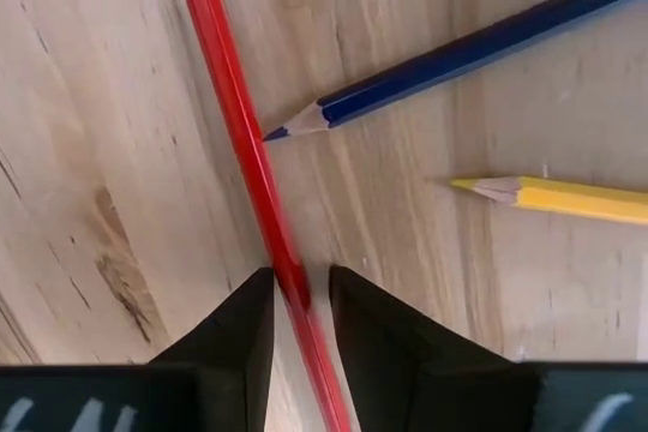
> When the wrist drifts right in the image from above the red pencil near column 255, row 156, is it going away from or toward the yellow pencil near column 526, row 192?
toward
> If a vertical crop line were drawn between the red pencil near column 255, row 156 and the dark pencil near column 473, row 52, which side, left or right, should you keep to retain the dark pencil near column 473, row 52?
right
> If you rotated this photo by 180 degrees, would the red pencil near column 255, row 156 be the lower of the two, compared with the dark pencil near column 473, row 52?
no
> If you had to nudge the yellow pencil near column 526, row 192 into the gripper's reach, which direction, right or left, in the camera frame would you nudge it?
left
